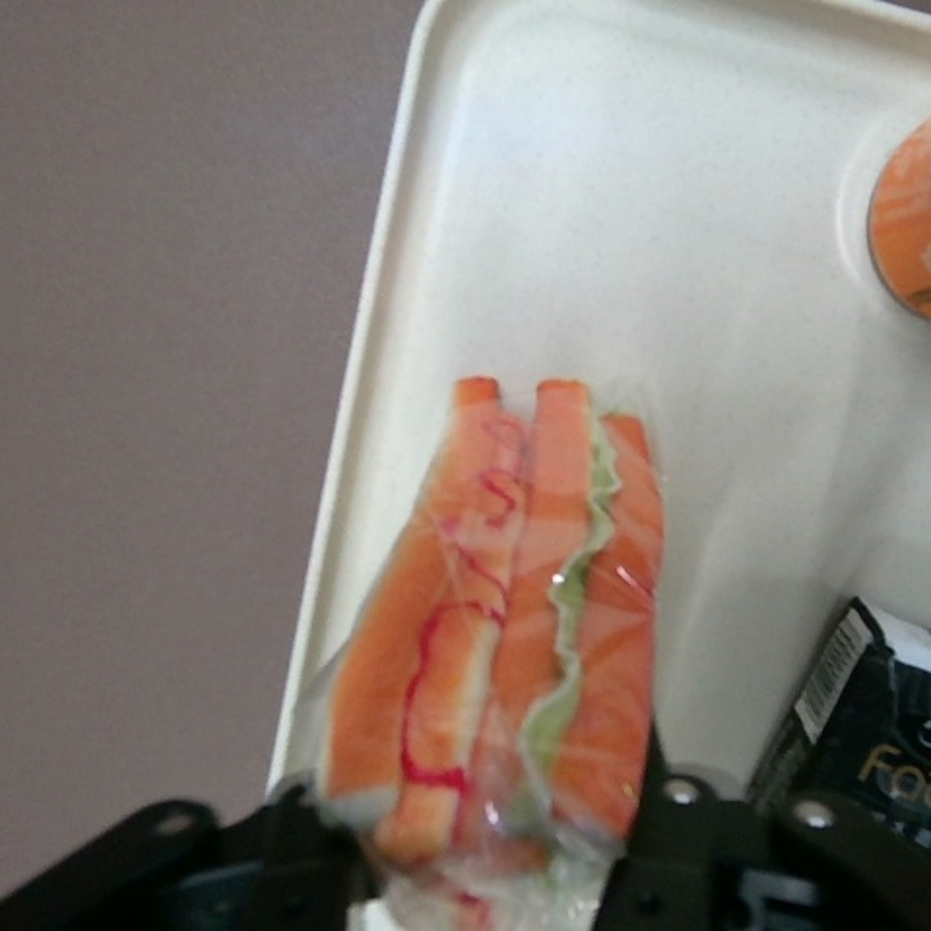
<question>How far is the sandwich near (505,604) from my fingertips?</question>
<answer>5.0 cm from the fingertips.</answer>
